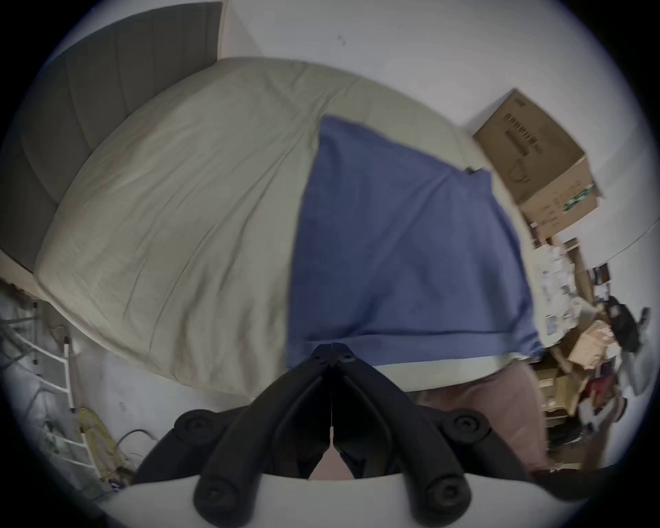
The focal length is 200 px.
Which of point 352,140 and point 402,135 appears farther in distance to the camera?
point 402,135

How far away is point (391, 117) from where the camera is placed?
16.24 inches

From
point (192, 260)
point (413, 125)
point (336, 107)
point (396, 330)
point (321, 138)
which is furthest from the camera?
point (413, 125)

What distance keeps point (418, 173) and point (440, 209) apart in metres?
0.082

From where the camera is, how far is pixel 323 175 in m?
0.256

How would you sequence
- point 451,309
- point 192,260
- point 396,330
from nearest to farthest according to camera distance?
point 192,260 → point 396,330 → point 451,309

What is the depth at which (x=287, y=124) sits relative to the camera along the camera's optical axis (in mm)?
279

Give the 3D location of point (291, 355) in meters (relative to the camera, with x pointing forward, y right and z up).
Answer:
(0.169, -0.037, -0.085)

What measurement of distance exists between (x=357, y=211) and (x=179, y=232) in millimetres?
218

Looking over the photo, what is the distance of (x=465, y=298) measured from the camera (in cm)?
26.4

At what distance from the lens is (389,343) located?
0.203 metres

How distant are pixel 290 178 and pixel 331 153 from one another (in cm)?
9.2

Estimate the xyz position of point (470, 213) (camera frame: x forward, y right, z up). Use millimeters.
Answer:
(344, 303, 110)

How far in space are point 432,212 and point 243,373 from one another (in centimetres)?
35.4

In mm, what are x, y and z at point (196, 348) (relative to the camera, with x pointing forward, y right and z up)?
(148, -128, -80)

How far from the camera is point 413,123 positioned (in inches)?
17.53

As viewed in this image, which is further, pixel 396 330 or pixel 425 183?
pixel 425 183

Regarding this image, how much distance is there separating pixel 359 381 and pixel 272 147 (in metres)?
0.304

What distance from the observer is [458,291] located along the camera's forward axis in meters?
0.263

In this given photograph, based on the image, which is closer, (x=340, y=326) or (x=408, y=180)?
(x=340, y=326)

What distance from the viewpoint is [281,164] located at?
0.243 metres

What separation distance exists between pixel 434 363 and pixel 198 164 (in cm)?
42.1

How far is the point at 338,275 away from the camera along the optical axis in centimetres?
21.1
